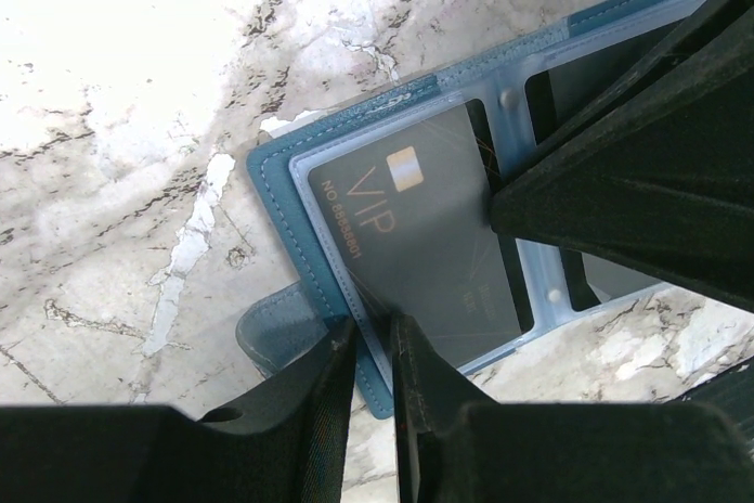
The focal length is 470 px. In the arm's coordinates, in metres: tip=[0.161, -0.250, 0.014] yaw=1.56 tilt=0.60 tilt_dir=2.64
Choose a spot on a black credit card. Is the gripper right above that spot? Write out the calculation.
Black credit card: pixel (403, 190)
Where the gripper would land: (373, 324)
Error right in the picture ≈ 0.010 m
Error up in the picture ≈ 0.043 m
Picture right, in the arm's axes = (cos(yaw), sin(yaw)) = (cos(1.56), sin(1.56)) = (0.011, 1.000)
Picture up, in the arm's axes = (-sin(yaw), cos(yaw)) = (-1.000, 0.011)
Move = error right · picture right + error up · picture up = 0.010 · (0.011, 1.000) + 0.043 · (-1.000, 0.011) = (-0.043, 0.010) m
Goal = tip + move = (0.161, -0.250) + (-0.043, 0.010) = (0.118, -0.240) m
Distance to move = √((-0.043)² + 0.010²) = 0.044 m
Lined up (within 0.02 m)? 0.044 ≥ 0.02, so no
